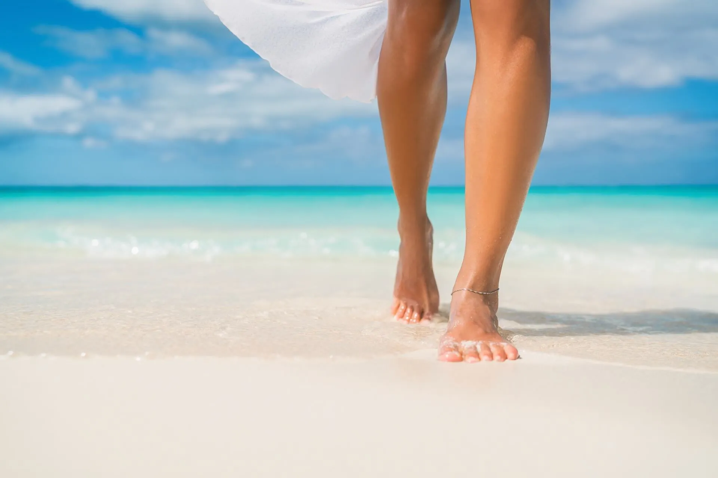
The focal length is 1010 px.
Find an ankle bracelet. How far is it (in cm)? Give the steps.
Position in the image: (475, 291)
Edge pixels: (451, 291), (497, 292)
Span in pixels = sqrt((497 - 451)**2 + (292 - 291)**2) = 46 px
Real span ~ 6.8 cm
Depth = focal length * real span / span in pixels = 1010 * 6.8 / 46 = 149.3 cm
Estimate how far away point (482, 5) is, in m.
1.460
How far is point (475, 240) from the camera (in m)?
1.495
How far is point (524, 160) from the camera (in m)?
1.474
